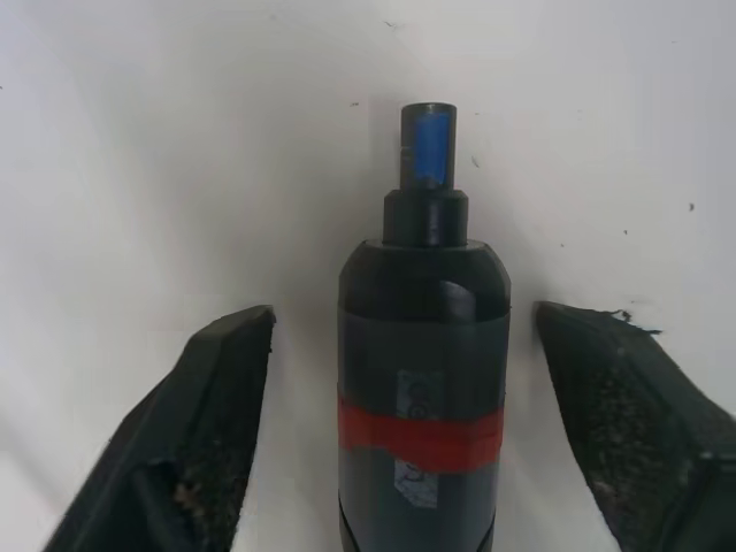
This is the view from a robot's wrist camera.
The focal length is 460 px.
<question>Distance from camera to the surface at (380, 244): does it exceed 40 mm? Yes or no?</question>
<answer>Yes</answer>
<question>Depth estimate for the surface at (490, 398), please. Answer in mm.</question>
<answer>82 mm</answer>
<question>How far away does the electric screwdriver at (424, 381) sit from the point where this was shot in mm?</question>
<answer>78 mm</answer>
